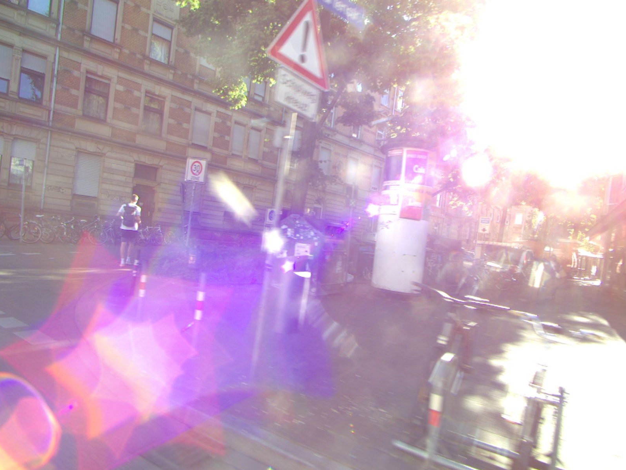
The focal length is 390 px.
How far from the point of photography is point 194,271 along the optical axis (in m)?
9.21

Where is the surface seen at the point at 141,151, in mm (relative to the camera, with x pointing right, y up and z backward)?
(-8965, 4194, -20509)

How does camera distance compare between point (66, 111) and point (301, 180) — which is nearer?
point (301, 180)

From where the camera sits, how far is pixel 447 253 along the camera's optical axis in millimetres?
11318

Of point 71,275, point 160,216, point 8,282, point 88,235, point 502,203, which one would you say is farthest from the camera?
point 502,203

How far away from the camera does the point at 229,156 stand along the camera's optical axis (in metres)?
24.0

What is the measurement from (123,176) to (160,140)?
2.72m

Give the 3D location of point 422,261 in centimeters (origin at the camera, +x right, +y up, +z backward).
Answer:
(288, -68, -1009)

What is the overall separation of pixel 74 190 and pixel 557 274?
2130cm

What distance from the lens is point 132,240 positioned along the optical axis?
36.3 ft

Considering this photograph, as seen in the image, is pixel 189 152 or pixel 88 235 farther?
pixel 189 152

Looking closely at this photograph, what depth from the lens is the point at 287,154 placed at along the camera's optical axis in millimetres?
3657

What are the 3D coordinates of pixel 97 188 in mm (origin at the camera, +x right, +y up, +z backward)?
(-10855, 2226, -19668)

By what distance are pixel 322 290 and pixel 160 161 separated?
15944mm

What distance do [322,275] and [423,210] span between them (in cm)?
329

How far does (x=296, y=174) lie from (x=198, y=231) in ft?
42.3

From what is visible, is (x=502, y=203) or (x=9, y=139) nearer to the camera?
(x=9, y=139)

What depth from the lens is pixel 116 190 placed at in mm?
19977

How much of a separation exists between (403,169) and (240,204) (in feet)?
54.8

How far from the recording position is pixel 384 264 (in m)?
10.1

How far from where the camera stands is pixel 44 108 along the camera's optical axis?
17634 millimetres

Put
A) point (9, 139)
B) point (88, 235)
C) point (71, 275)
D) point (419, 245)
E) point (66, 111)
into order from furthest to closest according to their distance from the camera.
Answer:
point (66, 111), point (9, 139), point (88, 235), point (419, 245), point (71, 275)

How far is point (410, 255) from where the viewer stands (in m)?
9.90
